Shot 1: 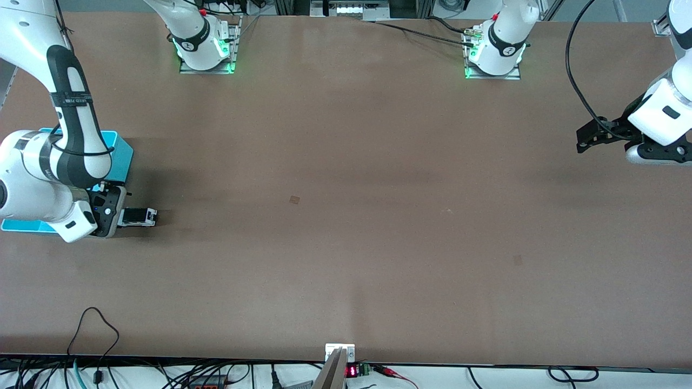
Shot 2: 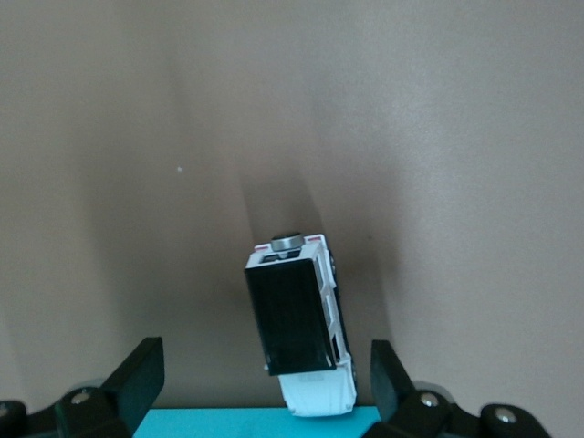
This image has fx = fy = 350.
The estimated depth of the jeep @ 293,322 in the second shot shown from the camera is 204 millimeters.
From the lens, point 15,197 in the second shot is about 295 millimeters away.
